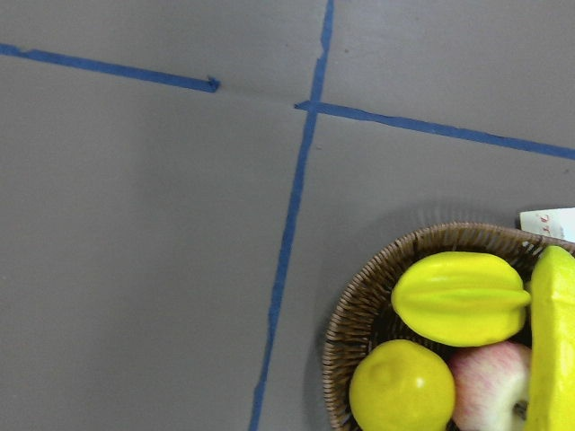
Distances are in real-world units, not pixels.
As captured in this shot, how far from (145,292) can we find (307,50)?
0.263 metres

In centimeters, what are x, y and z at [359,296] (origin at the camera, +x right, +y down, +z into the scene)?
(5.8, 6.7, 33.8)

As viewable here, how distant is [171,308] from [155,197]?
0.099m

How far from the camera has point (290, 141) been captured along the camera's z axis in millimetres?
378

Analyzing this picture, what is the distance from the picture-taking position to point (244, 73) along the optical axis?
14.96 inches

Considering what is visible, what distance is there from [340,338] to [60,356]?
240 mm

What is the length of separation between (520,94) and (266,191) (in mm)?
256

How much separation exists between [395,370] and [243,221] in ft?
0.570

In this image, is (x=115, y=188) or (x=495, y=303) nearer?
(x=495, y=303)

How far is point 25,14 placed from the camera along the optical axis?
0.375 m

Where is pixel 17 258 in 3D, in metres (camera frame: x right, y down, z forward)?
(-0.236, 0.038, 0.361)

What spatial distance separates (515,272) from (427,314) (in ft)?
0.263

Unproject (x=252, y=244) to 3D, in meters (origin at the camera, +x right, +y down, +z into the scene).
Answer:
(-0.033, 0.027, 0.370)

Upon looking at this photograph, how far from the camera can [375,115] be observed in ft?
1.255

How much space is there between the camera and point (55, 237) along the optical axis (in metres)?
0.363

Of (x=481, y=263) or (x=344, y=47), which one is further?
(x=344, y=47)

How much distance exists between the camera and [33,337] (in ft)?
1.171

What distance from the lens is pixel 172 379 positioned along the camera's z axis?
1.177 feet

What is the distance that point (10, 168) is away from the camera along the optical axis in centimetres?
36.5

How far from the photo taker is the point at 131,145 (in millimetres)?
371
